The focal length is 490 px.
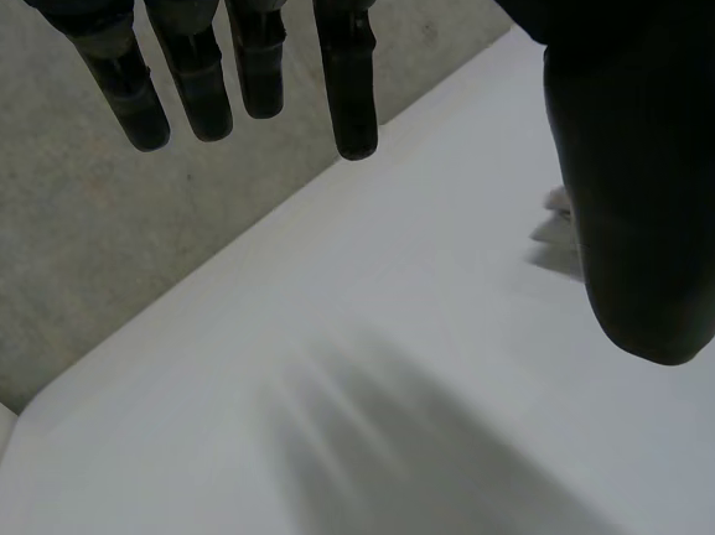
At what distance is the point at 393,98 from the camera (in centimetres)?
74.2

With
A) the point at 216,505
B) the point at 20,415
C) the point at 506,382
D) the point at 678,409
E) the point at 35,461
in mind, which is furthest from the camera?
the point at 20,415

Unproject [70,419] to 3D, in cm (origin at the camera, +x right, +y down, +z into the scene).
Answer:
(-30.5, 16.1, 50.9)

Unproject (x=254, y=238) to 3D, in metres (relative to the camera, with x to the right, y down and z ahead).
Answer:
(-0.136, -0.039, 0.644)

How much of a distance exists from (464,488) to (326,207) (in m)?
0.425

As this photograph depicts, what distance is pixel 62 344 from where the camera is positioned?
24.37 inches

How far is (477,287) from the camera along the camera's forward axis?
0.331 meters

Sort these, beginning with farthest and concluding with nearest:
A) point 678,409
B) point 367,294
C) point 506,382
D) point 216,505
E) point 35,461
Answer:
1. point 35,461
2. point 367,294
3. point 216,505
4. point 506,382
5. point 678,409

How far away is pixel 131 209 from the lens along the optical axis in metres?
0.618

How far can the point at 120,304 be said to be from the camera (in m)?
0.639

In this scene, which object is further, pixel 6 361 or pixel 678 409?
pixel 6 361

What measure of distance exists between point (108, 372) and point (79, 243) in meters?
0.170

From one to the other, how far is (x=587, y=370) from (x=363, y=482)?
0.129 metres

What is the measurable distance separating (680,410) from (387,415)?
0.147 m

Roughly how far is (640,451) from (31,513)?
460 mm

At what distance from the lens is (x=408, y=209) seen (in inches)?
18.91

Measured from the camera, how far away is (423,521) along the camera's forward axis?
22.4 centimetres

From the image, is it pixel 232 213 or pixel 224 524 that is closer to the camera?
pixel 224 524

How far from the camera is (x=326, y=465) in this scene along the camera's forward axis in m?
0.281

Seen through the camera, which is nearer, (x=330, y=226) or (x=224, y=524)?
(x=224, y=524)

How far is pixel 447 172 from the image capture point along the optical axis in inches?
19.58

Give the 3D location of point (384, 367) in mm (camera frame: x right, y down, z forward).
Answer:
(18, 65, 320)

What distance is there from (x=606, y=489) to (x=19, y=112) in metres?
0.655
